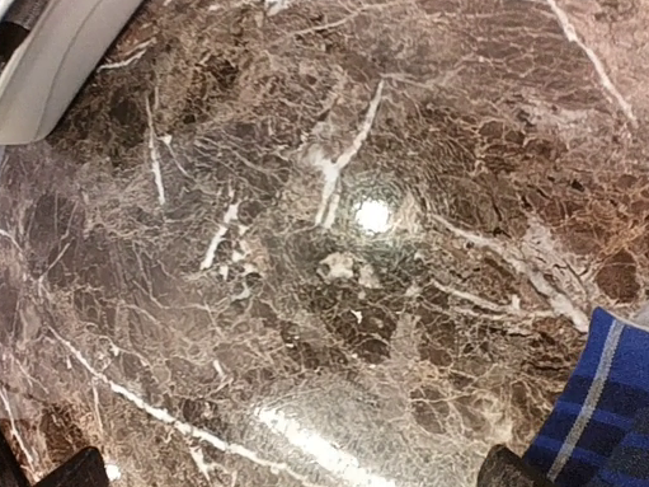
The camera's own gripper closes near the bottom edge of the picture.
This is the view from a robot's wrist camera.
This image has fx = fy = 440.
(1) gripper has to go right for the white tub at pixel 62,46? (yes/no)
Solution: No
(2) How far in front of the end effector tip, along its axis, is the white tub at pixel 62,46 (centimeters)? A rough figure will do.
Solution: 26
